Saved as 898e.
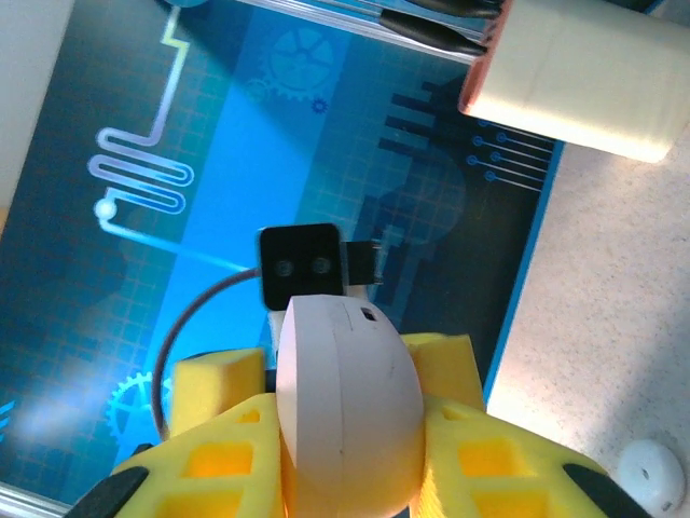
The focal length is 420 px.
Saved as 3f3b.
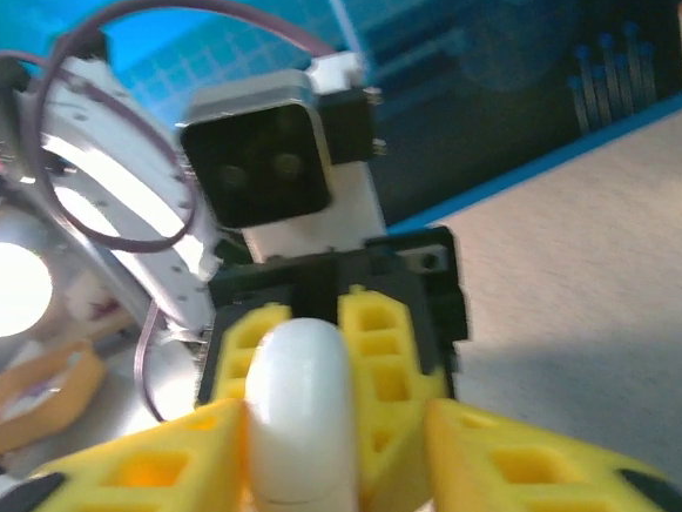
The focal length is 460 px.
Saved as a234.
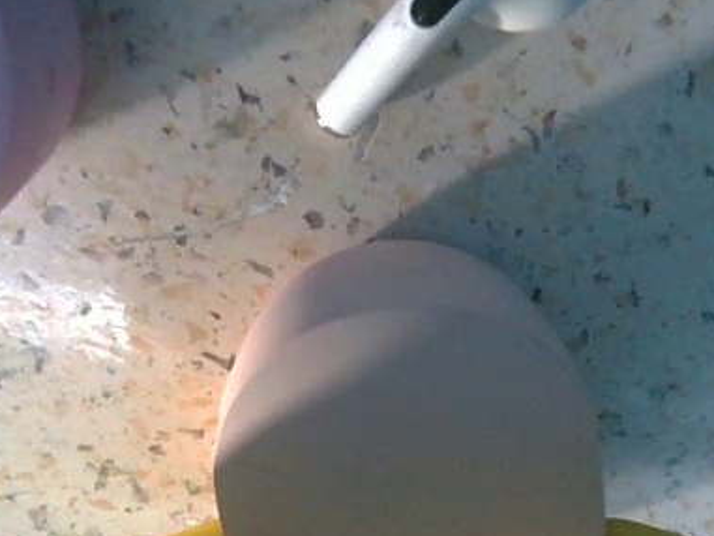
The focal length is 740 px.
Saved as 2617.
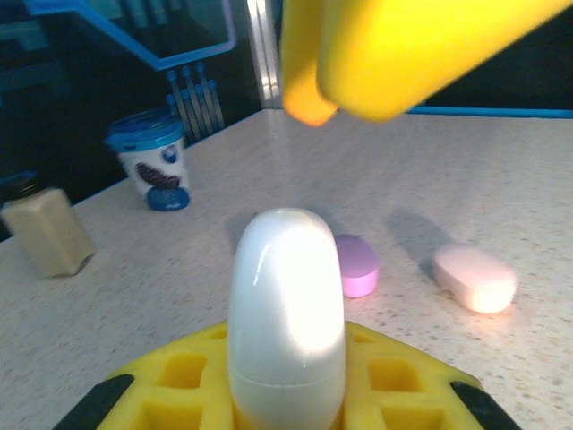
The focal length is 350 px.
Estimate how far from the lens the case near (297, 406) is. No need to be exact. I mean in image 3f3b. The case near (297, 406) sits 8 centimetres from the camera.
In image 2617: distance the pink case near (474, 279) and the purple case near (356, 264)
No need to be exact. The pink case near (474, 279) and the purple case near (356, 264) sit about 8 centimetres from each other.
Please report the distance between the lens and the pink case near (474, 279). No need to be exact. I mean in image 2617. The pink case near (474, 279) has a depth from the camera of 24 centimetres.
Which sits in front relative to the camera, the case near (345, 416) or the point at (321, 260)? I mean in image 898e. Of the two, the case near (345, 416) and the point at (321, 260), the one nearest the camera is the case near (345, 416).
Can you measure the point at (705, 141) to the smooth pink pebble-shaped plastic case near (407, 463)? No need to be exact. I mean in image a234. Measured in 3D, the distance from the point at (705, 141) to the smooth pink pebble-shaped plastic case near (407, 463) is 5 centimetres.
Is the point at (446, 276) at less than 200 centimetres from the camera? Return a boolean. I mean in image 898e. true
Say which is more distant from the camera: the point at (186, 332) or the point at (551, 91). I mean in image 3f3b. Out of the point at (186, 332) and the point at (551, 91), the one further from the camera is the point at (551, 91).
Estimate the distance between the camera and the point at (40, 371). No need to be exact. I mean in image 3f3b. The point at (40, 371) sits 83 centimetres from the camera.
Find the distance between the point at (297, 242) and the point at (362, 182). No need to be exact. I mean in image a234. The point at (362, 182) lies at a distance from the point at (297, 242) of about 1 centimetre.
